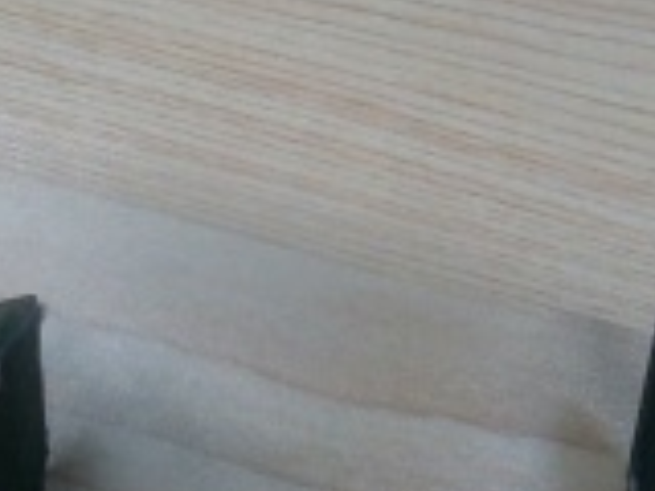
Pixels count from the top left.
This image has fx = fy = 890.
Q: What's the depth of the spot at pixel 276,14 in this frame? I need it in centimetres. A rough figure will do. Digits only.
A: 15
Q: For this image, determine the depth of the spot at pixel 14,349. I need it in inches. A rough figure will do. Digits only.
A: 3
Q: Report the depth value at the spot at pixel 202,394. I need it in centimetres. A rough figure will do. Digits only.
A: 11
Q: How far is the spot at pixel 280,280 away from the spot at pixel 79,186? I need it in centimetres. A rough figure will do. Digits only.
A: 3
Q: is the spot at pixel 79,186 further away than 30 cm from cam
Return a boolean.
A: false
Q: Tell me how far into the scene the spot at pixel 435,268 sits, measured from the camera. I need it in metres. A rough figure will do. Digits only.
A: 0.12
